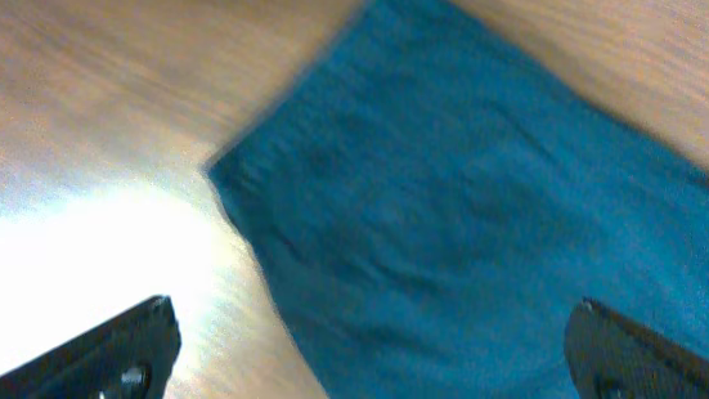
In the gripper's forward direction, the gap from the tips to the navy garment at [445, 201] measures 18.5cm.
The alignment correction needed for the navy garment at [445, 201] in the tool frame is 5.0cm to the right and 7.3cm down.
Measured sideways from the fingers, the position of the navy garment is 5.0cm to the right.
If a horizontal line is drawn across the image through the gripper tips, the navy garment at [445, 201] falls above it.
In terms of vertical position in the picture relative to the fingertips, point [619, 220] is further up.
